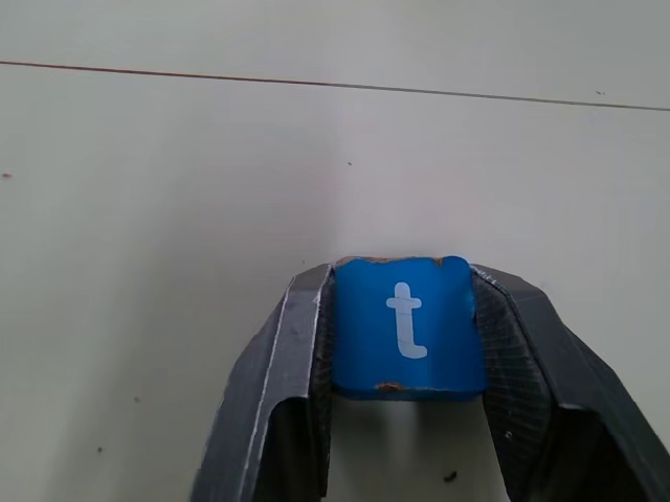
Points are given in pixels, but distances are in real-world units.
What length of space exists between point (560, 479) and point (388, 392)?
0.03 metres

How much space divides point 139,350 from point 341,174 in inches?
3.00

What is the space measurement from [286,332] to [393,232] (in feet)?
0.20

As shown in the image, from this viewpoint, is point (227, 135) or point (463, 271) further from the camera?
point (227, 135)

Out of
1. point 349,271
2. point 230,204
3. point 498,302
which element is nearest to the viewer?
point 498,302

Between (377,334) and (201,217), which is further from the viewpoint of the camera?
(201,217)

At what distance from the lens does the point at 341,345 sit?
91mm

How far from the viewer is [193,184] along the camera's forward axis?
12.4cm

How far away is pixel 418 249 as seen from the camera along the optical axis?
119mm

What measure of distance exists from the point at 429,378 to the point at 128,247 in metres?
0.09

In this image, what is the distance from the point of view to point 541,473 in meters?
0.06

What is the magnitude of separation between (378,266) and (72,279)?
7.8 centimetres

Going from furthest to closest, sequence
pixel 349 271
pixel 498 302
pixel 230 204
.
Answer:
pixel 230 204
pixel 349 271
pixel 498 302

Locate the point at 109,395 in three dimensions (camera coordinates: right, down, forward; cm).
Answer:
(-4.9, 3.3, 9.2)

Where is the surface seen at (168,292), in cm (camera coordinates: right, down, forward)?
(-4.2, 1.1, 10.6)

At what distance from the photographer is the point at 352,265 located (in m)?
0.10

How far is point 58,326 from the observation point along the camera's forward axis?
99 mm

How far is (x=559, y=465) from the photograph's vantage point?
2.44 inches

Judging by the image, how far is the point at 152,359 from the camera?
9.7 centimetres

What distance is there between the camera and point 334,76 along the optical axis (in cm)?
15.6

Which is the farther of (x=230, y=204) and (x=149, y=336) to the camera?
(x=230, y=204)

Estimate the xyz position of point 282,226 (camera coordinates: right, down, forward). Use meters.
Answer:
(-0.014, -0.007, 0.119)

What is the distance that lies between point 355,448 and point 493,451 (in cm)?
3.0
